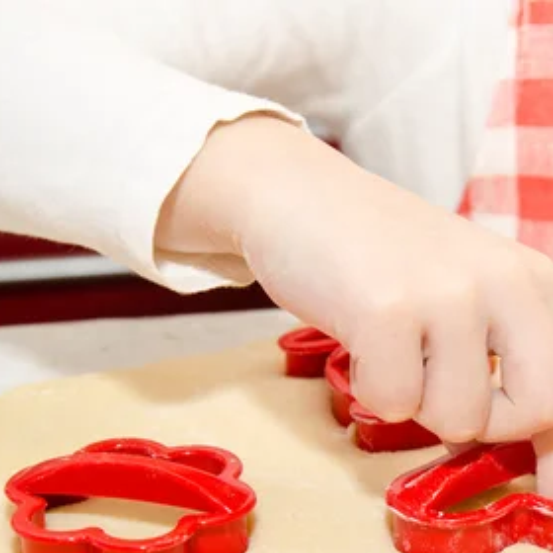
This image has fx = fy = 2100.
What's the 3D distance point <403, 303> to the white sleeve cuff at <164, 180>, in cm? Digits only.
10.4
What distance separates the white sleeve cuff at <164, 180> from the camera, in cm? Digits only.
61.8
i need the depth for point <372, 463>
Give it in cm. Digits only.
64.9
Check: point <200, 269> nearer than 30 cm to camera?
No
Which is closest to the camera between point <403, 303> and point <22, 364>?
point <403, 303>
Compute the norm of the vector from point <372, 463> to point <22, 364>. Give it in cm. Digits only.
15.0
